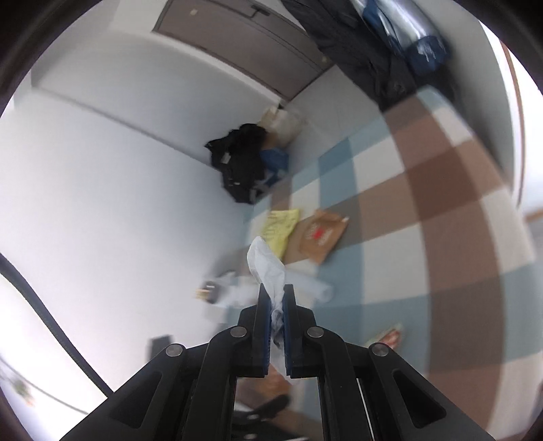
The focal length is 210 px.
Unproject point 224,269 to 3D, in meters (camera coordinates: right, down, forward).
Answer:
(-0.310, 0.204, 1.220)

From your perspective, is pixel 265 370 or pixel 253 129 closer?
pixel 265 370

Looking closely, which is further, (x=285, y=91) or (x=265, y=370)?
(x=285, y=91)

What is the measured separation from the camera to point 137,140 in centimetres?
103.0

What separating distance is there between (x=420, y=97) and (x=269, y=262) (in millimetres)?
273

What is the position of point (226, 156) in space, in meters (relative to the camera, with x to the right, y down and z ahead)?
(-0.317, -0.495, 1.226)

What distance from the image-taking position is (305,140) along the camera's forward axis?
1.382 meters

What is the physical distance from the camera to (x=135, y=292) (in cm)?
86.8

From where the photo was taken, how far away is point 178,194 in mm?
1156

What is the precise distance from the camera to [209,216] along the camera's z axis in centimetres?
124.7

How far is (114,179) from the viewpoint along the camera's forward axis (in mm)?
903

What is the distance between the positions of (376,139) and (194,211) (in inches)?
45.36

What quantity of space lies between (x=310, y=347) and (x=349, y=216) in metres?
0.182

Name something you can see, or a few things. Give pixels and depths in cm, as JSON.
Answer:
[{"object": "white tissue", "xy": [266, 268], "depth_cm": 12.0}]

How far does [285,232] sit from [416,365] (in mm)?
237

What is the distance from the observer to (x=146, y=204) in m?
1.016

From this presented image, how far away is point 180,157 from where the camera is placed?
120.6cm

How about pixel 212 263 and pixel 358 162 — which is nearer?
pixel 358 162
